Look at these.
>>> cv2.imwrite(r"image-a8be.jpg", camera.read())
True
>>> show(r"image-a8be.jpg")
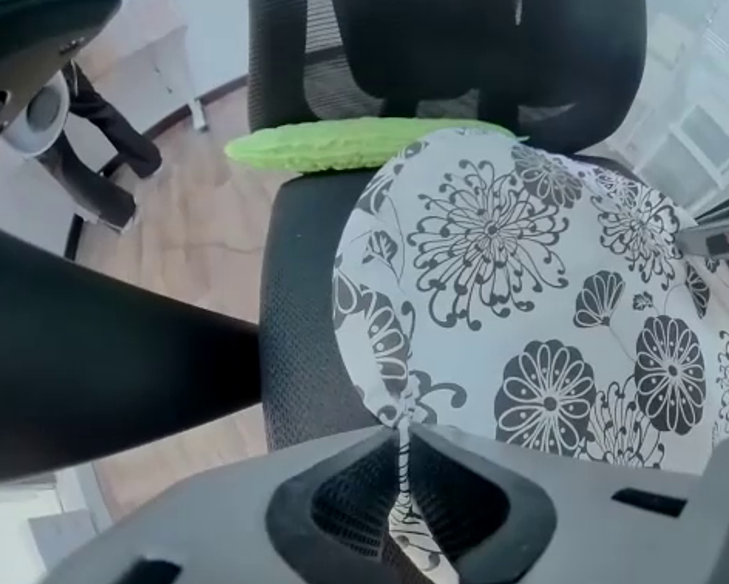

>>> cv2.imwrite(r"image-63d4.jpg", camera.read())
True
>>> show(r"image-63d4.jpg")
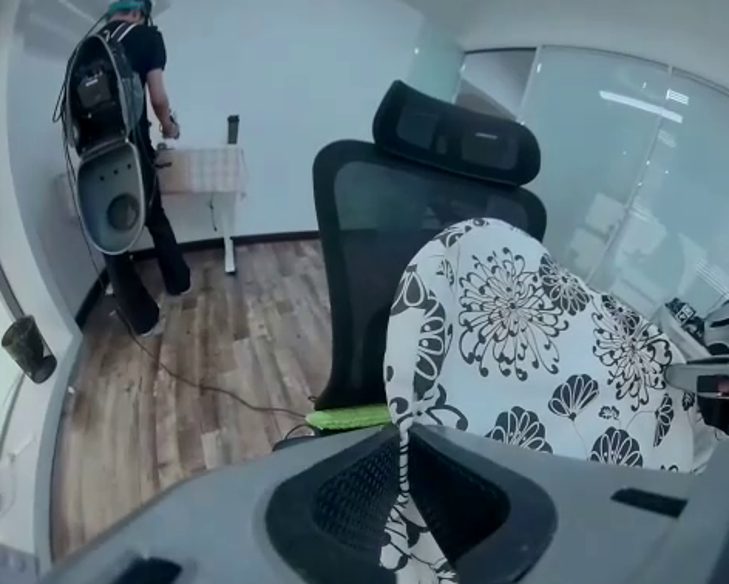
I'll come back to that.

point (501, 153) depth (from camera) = 40.0 cm
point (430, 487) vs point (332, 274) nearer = point (430, 487)
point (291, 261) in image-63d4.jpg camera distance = 195.4 cm
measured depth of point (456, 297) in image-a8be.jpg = 13.1 cm
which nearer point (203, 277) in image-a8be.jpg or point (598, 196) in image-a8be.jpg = point (598, 196) in image-a8be.jpg
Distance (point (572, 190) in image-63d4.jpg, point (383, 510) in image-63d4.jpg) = 217.2 cm
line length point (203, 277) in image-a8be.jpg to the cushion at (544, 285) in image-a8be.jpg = 88.6 cm
